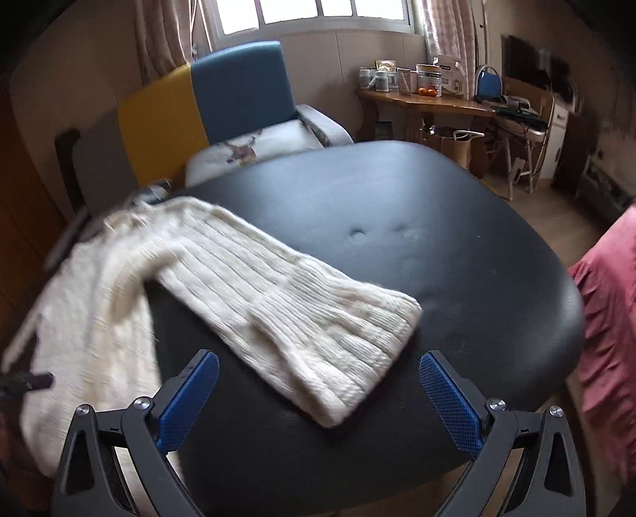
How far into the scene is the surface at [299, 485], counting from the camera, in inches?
5.0 in
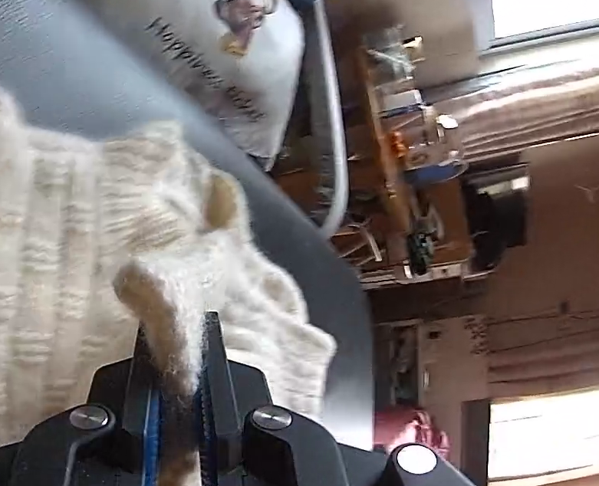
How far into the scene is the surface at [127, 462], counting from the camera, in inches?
2.9 in
